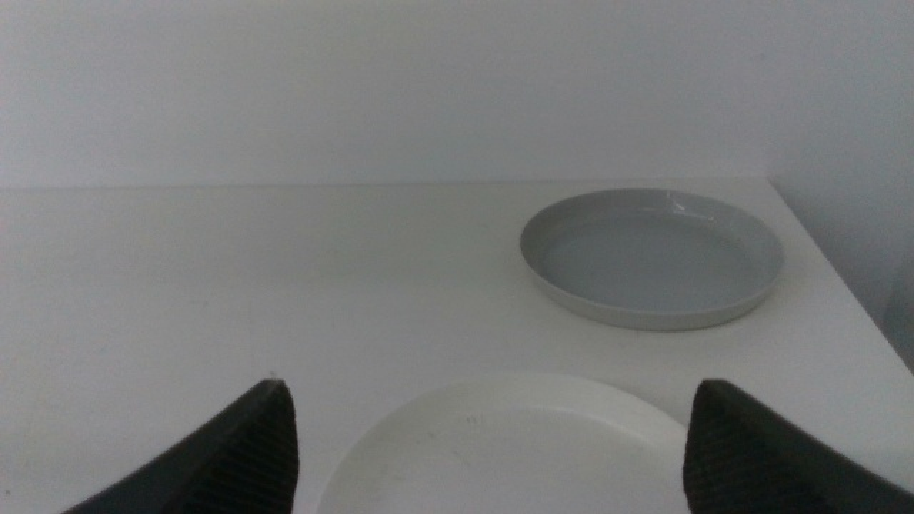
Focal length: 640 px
[request] hand left of the white bowl at (499, 446)?
1) No
2) Yes
[reply] 2) Yes
[request] Select left or right: which side of the grey bowl at (650, 257) is the hand on in the photo?
1) right
2) left
[reply] 2) left
[request] To land on the white bowl at (499, 446), should the grey bowl at (650, 257) move up or down on screen?
1) up
2) down
[reply] 2) down
[request] Relative to where the grey bowl at (650, 257) is, is the white bowl at (499, 446) farther from the lens or closer to it?
1) farther
2) closer
[reply] 2) closer
